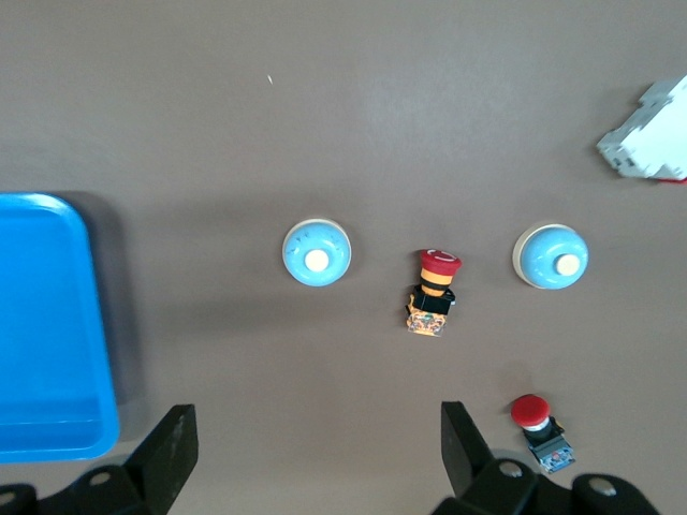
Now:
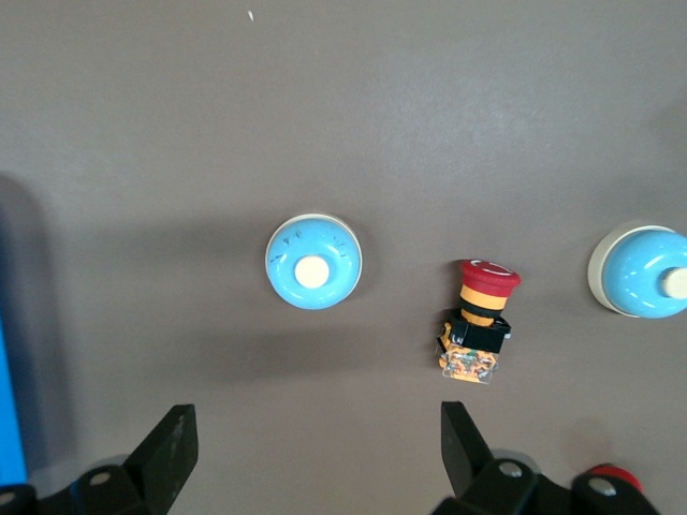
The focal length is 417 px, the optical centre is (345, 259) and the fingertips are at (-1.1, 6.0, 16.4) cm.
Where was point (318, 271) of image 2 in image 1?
[321, 260]
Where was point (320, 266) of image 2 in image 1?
[322, 257]
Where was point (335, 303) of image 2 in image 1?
[332, 281]
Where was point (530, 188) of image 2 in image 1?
[470, 198]
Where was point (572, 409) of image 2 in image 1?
[503, 355]
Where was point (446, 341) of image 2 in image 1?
[411, 307]
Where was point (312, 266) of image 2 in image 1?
[317, 257]
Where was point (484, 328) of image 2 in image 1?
[437, 298]
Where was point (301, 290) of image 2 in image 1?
[308, 273]
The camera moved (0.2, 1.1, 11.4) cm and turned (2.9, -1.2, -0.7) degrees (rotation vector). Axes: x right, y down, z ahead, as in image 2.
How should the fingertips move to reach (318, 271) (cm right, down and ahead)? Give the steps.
Match in image 1: (321, 260)
Lens distortion: small, but the point shifts too little to triangulate reliably
Estimated depth ≈ 24.4 cm
Right of the camera = (x - centre x) * depth / focal length = (318 - 345) * 24.4 / 417 = -1.6 cm
Down from the camera = (y - centre y) * depth / focal length = (271 - 259) * 24.4 / 417 = 0.7 cm
From the fingertips = (right, down, depth) - fingertips = (-1.6, 0.7, 24.4) - (-1.1, 6.0, 16.4) = (-0.5, -5.3, 8.0) cm
Is that point where the fingertips would close? no
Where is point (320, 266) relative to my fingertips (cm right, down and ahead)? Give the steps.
Match in image 1: (322, 257)
Lens distortion: small, but the point shifts too little to triangulate reliably
Estimated depth ≈ 24.4 cm
Right of the camera = (x - centre x) * depth / focal length = (320 - 345) * 24.4 / 417 = -1.5 cm
Down from the camera = (y - centre y) * depth / focal length = (266 - 259) * 24.4 / 417 = 0.4 cm
From the fingertips = (right, down, depth) - fingertips = (-1.5, 0.4, 24.4) - (-1.1, 6.0, 16.4) = (-0.4, -5.6, 8.0) cm
Is that point where the fingertips would close? no
